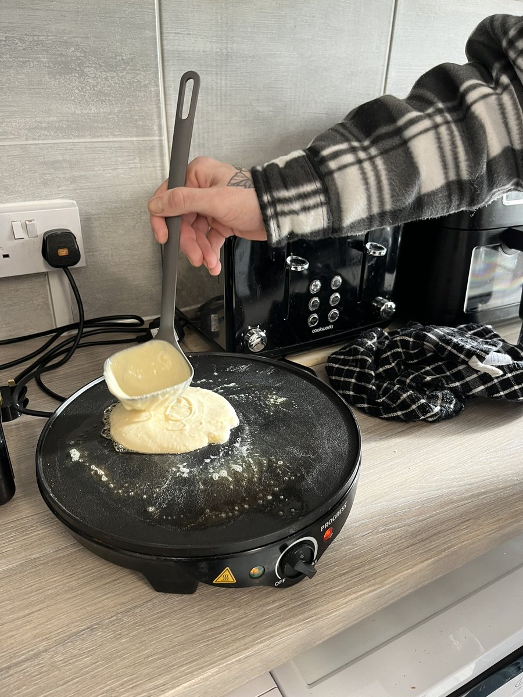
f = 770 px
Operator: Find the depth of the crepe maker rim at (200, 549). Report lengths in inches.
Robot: 23.2 inches.
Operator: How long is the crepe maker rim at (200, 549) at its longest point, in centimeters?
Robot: 24.7 centimeters.
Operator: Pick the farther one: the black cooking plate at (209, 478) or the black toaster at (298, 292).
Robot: The black toaster.
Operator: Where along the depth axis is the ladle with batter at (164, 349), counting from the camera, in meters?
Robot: 0.758 meters.
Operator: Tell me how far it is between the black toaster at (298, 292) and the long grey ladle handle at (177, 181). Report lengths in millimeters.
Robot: 234 millimeters.
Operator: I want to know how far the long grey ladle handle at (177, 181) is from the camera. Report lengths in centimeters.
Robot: 72.6 centimeters.
